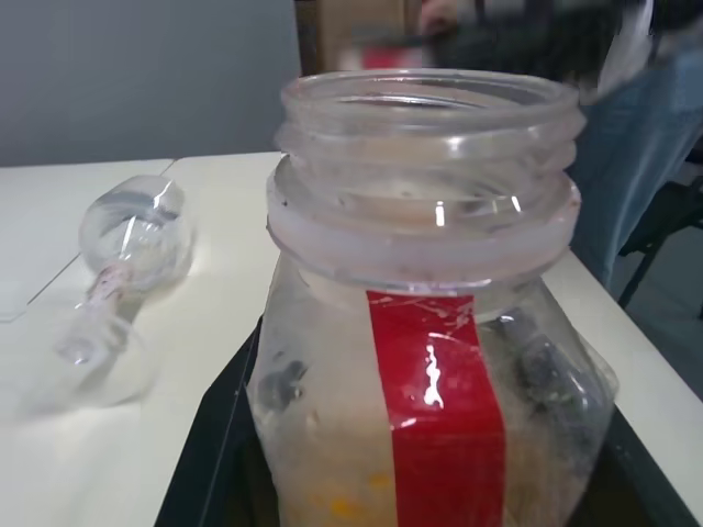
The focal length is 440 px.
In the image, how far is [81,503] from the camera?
0.602 feet

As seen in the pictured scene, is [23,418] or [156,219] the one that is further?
[156,219]

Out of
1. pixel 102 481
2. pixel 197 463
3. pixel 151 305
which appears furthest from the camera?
pixel 151 305

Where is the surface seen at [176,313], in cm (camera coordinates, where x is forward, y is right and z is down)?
(29.1, -11.8, 2.9)

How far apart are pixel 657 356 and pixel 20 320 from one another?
411 millimetres

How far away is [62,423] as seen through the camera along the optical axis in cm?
21.8

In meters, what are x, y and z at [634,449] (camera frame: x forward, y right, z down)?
(0.062, 0.041, 0.026)

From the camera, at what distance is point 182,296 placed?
0.31m

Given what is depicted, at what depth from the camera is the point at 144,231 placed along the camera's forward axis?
0.29 meters

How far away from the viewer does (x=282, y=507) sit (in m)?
0.06

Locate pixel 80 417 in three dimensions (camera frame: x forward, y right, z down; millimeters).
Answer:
(221, -140, 76)

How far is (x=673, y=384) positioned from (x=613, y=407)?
0.22 meters

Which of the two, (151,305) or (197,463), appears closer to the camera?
(197,463)

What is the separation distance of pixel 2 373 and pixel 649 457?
0.31 m

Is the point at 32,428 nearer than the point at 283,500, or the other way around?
the point at 283,500

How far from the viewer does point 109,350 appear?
218 mm

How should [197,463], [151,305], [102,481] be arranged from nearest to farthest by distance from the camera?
[197,463]
[102,481]
[151,305]

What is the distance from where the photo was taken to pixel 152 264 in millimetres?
288

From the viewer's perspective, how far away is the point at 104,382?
0.23 metres

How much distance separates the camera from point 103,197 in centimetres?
29.0

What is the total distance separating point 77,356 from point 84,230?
0.329 ft

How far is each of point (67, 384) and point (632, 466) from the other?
0.815 ft
